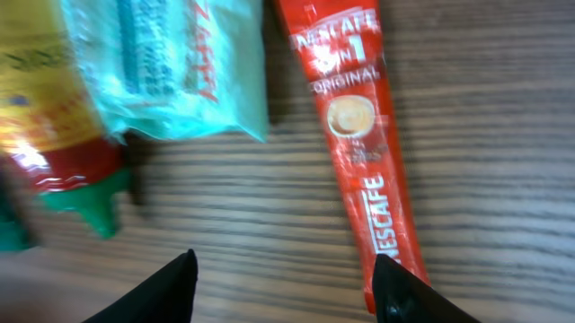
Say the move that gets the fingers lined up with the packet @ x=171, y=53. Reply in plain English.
I'd say 4.0 cm left and 6.3 cm up.
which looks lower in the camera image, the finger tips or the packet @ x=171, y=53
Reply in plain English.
The finger tips are lower in the camera image.
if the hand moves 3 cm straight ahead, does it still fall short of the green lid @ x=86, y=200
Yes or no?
Yes
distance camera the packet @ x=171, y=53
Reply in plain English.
It's about 10.2 cm away.
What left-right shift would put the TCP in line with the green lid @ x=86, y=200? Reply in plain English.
My estimate is 9.7 cm left.
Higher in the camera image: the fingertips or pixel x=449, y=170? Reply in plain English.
Pixel x=449, y=170 is higher in the camera image.
